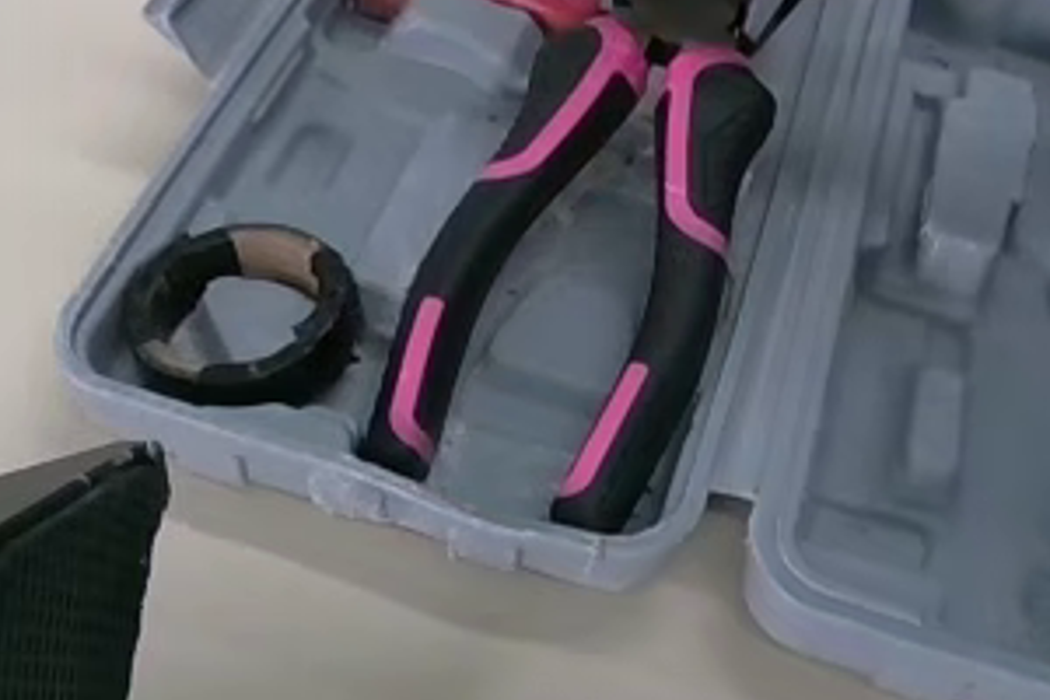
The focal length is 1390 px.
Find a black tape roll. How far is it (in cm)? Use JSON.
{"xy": [288, 257], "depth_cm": 26.8}
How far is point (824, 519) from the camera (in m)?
0.247
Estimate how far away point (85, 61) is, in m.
0.330
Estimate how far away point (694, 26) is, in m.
0.280
